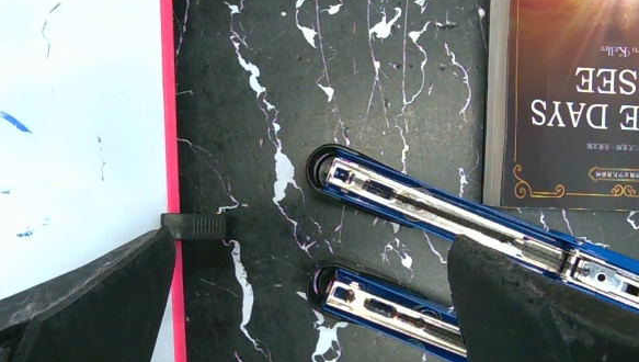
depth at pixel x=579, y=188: 0.251 meters.
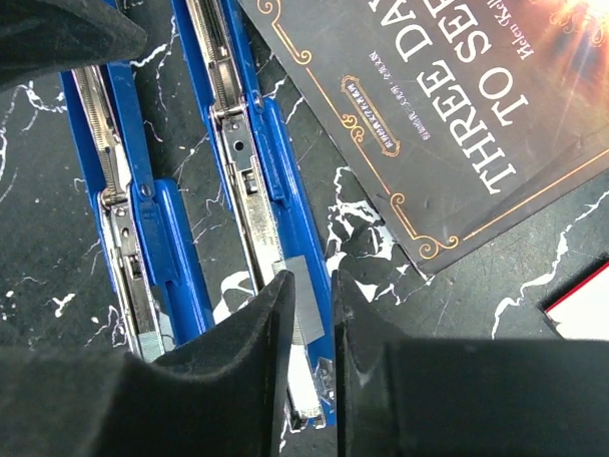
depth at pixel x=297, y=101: 0.199 meters.
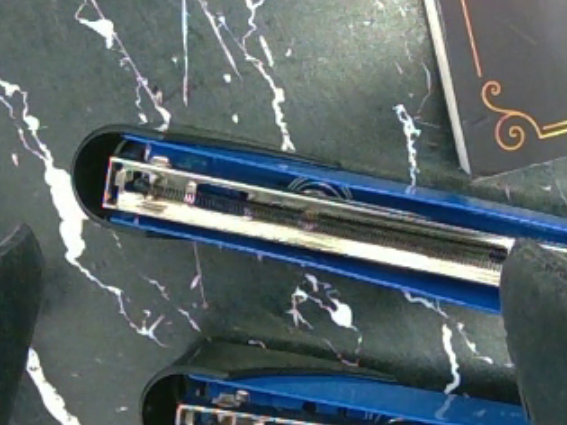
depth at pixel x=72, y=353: 0.237 meters.
